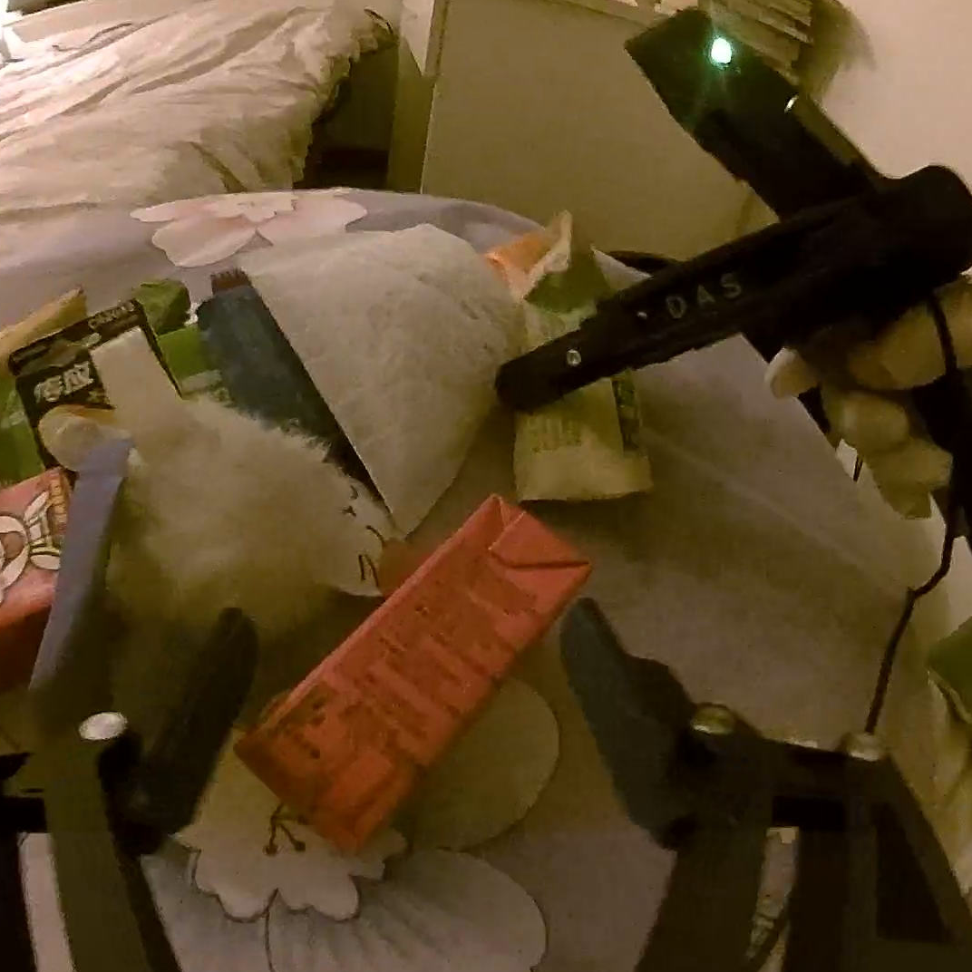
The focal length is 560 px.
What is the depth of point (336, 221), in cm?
30.0
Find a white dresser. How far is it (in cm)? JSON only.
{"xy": [524, 107], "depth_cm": 66.1}
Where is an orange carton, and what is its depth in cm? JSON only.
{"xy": [343, 749], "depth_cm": 9.4}
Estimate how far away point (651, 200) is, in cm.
77.1
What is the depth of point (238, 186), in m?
0.648
